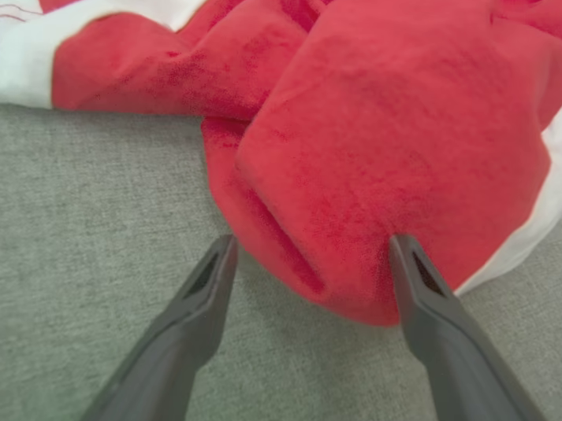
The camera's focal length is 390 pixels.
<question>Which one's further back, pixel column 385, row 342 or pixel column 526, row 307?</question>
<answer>Farther: pixel column 526, row 307</answer>
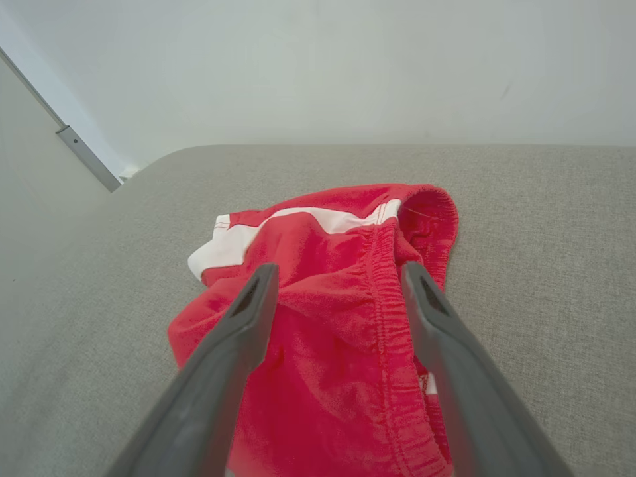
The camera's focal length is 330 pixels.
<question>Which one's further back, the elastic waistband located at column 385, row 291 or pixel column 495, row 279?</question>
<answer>Farther: pixel column 495, row 279</answer>
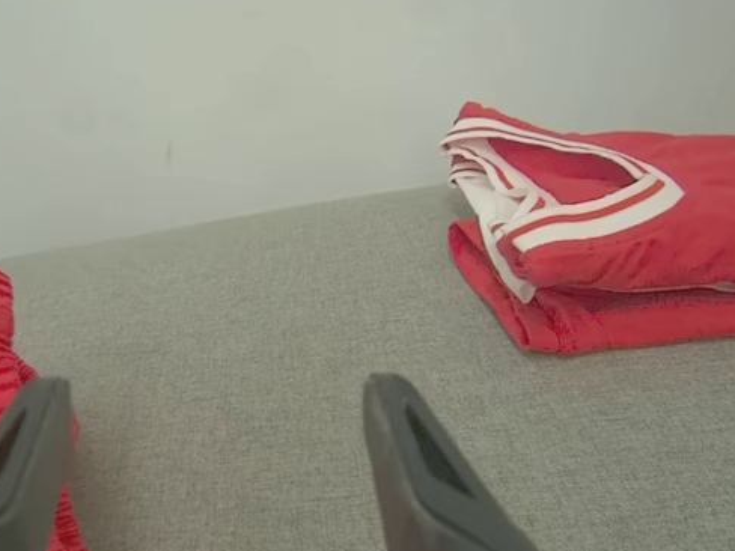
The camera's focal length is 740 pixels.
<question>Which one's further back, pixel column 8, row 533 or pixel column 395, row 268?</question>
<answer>Farther: pixel column 395, row 268</answer>
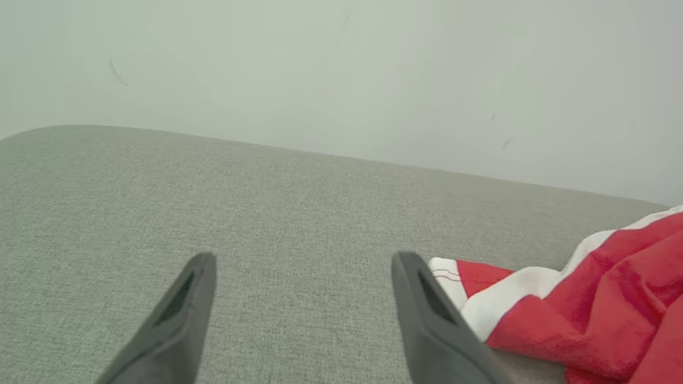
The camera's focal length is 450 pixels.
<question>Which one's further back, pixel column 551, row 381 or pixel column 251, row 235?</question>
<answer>Farther: pixel column 251, row 235</answer>
